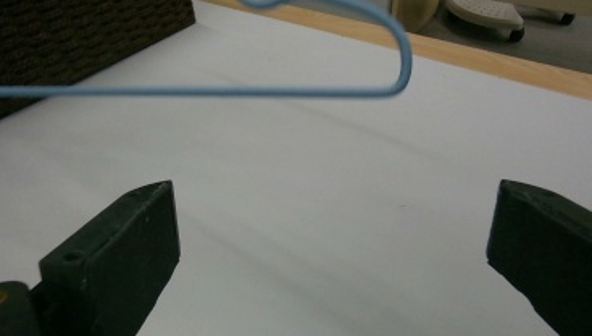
If I'm looking through this camera, how far away is the point at column 528, row 28? Reply in plain English. -> The camera is separated from the point at column 528, row 28 by 163.3 centimeters.
Is the point at column 231, row 289 less than 31 centimeters from the camera? -> yep
Is the camera closer to the point at column 489, row 189 than to the point at column 557, row 79? -> yep
What is the direct line distance between the point at column 231, row 289 and the point at column 528, row 28? Reply in plain English. -> In the real scene, the point at column 231, row 289 and the point at column 528, row 28 are separated by 195.4 centimeters, point to point.
